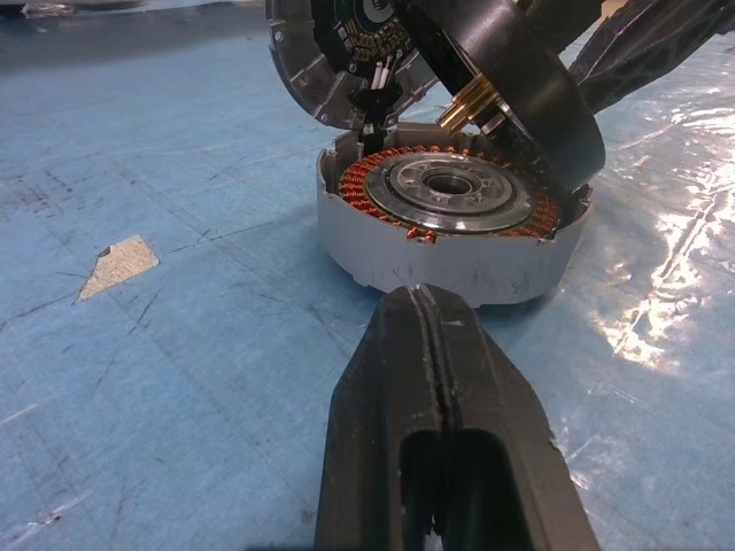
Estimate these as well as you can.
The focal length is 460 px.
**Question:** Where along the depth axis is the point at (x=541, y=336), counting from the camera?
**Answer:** 5.5 inches

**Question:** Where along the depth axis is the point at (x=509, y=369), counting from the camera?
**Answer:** 2.7 inches

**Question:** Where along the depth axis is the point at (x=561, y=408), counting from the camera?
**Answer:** 4.7 inches

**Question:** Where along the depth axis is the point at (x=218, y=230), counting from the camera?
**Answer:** 7.1 inches

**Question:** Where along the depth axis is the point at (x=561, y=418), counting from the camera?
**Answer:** 4.6 inches

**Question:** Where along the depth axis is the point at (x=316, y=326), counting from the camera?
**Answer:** 5.5 inches

